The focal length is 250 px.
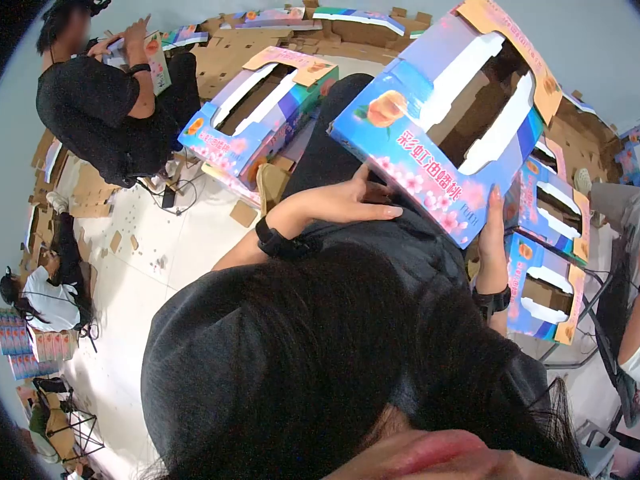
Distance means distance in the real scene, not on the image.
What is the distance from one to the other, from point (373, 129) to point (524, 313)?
24.01 inches

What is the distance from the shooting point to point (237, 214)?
3.209ft

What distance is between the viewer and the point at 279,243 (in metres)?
0.32

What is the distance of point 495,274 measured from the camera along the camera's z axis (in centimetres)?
29.7

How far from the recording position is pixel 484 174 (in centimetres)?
27.5

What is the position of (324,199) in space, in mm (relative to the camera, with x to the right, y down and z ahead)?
(6, -52, 309)

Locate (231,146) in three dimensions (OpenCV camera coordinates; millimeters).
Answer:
(-202, -208, 499)

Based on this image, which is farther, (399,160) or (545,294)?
(545,294)

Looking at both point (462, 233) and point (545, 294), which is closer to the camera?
point (462, 233)

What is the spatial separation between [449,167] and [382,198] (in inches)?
5.39

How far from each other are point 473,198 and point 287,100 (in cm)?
45.8

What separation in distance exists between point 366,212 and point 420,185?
0.08 m

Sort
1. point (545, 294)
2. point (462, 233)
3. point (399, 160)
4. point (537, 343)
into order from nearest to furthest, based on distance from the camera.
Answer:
point (399, 160), point (462, 233), point (545, 294), point (537, 343)

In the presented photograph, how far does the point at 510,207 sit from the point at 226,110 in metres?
0.83

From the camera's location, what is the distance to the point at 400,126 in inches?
10.06

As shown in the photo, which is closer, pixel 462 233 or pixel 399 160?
pixel 399 160

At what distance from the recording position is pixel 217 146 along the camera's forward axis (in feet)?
1.65

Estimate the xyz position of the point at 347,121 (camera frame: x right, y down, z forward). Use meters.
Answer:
(0.029, -0.134, 0.253)

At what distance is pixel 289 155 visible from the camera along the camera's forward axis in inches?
23.79

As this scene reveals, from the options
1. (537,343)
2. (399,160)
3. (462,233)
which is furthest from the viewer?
(537,343)

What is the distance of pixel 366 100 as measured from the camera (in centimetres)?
24.5

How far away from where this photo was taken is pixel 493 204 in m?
0.28

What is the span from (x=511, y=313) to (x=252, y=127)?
0.79 metres
